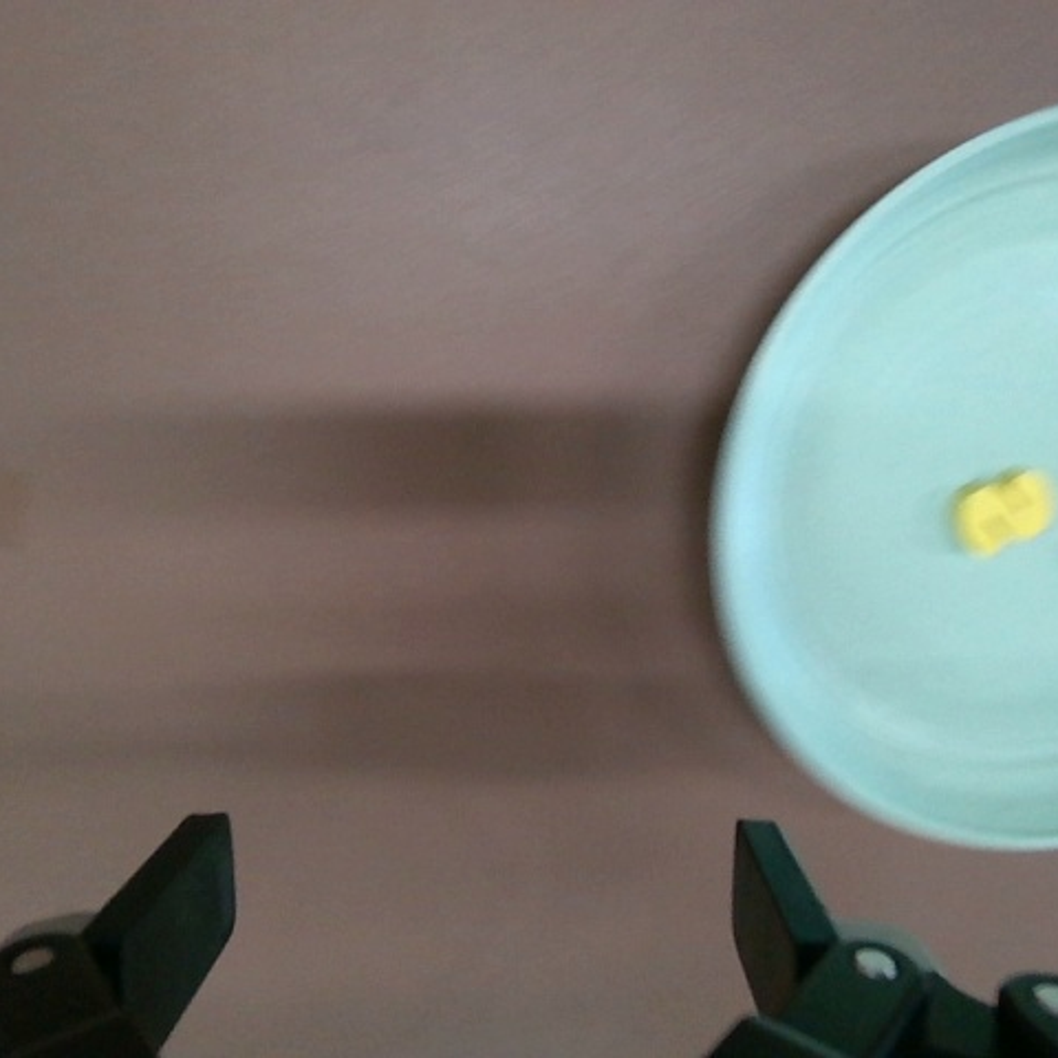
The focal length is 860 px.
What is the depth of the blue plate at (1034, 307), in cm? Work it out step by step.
Actual size ~ 18.9 cm
Edge pixels: (979, 137), (979, 845)
Size in the image = 845 - 137 = 708 px
Distance = focal length * actual size / size in the image = 860 * 18.9 / 708 = 23.0 cm
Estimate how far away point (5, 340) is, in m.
0.227
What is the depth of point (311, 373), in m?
0.231
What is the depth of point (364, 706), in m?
0.255
